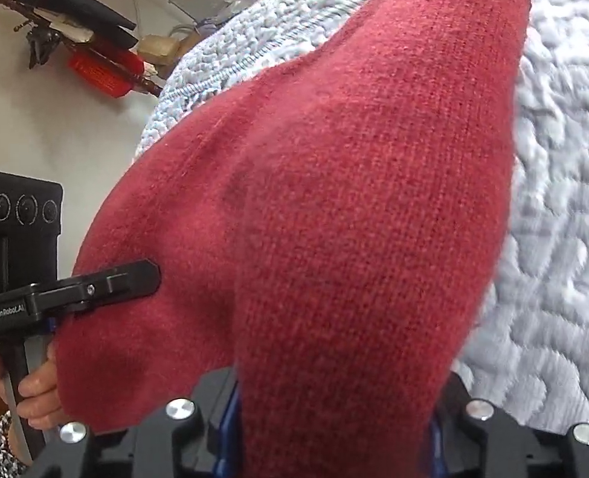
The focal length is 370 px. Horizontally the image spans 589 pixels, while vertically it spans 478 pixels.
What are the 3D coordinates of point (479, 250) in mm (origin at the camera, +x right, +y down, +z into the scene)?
(46, 3, 86)

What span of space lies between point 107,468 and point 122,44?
2.201m

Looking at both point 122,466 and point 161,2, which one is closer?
point 122,466

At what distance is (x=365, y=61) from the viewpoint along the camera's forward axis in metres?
0.102

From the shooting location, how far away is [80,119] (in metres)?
1.971

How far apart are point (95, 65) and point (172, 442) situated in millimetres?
2294

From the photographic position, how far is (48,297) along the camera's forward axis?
136mm

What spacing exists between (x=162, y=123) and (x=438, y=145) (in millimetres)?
600

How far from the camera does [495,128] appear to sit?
0.093 meters

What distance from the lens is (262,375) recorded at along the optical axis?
0.084m

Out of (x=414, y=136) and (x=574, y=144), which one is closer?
(x=414, y=136)

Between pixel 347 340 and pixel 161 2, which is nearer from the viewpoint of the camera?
pixel 347 340

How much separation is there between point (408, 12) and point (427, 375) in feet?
0.372

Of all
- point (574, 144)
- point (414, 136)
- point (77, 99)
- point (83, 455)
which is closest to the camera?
point (83, 455)

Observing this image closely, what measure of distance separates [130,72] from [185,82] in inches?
66.37

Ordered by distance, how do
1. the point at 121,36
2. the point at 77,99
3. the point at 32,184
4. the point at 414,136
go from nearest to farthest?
the point at 414,136 < the point at 32,184 < the point at 121,36 < the point at 77,99

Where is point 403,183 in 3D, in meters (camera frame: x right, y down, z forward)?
(0.026, -0.013, 0.085)

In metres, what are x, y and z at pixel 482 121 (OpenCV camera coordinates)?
(0.052, -0.034, 0.091)

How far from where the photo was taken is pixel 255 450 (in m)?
0.081

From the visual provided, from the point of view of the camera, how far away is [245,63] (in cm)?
44.2

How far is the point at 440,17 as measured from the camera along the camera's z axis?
99 mm

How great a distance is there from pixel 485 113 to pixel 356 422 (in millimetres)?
89

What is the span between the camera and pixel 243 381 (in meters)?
0.088
